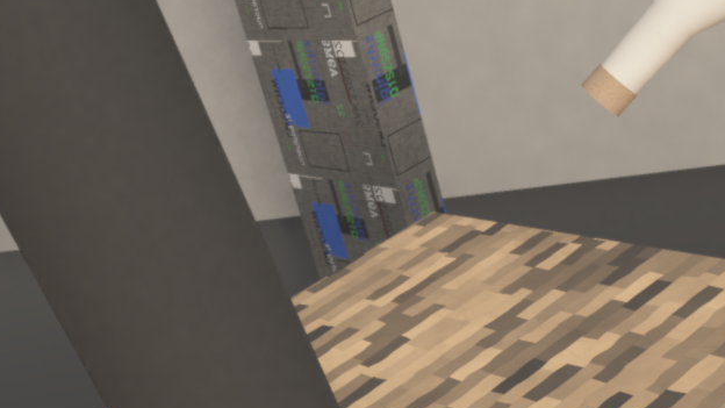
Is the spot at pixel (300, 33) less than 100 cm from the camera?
no
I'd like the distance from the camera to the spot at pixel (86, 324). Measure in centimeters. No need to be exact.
The camera is 40 cm from the spot at pixel (86, 324).
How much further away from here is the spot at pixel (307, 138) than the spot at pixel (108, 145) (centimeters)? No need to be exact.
Depth difference is 165 cm.
